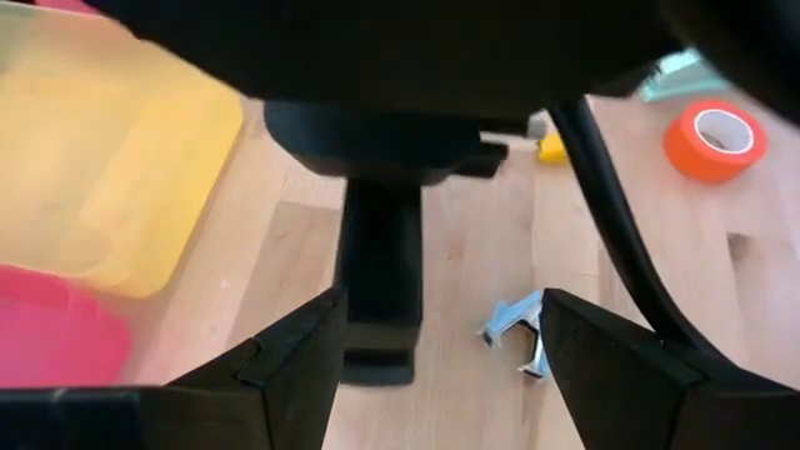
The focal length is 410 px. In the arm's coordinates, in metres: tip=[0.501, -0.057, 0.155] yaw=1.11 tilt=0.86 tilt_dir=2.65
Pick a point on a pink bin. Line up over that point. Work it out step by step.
Pink bin: at (65, 341)
Spot straight below the gripper: (410, 386)
Gap right in the image ≈ -0.219 m
Gap up in the image ≈ 0.025 m
Image right, in the arm's axes = (cos(yaw), sin(yaw)) = (cos(1.11), sin(1.11)) = (0.445, 0.896)
Image up, in the arm's axes = (-sin(yaw), cos(yaw)) = (-0.896, 0.445)
Move = gap right × image right + gap up × image up = -0.219 × (0.445, 0.896) + 0.025 × (-0.896, 0.445) = (-0.120, -0.185) m
Goal = tip + move = (0.501, -0.057) + (-0.120, -0.185) = (0.381, -0.242) m
Length of the move = √((-0.120)² + (-0.185)²) = 0.221 m
Lined up before moving (within 0.02 m)? 0.221 ≥ 0.02, so no
